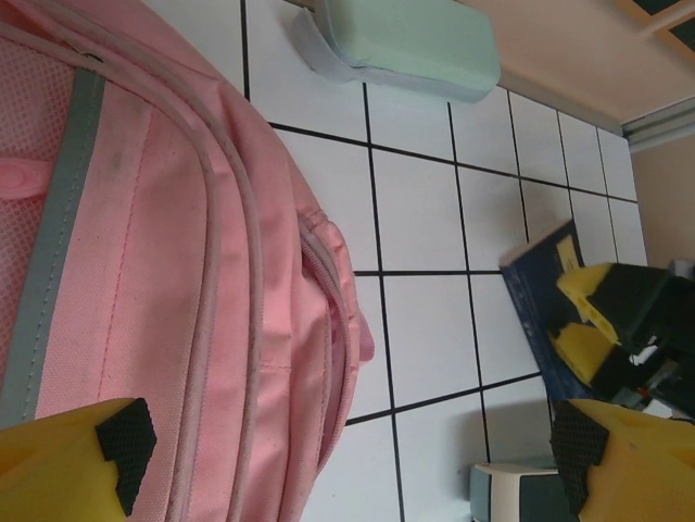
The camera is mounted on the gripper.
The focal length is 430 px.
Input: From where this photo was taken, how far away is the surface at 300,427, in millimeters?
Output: 200 millimeters.
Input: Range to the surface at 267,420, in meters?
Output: 0.195 meters.
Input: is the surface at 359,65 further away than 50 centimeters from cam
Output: No.
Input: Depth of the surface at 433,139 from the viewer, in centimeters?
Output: 38.0 centimeters.
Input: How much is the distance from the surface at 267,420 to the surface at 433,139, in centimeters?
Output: 28.2 centimeters.
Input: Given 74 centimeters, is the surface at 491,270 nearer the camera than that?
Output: Yes.
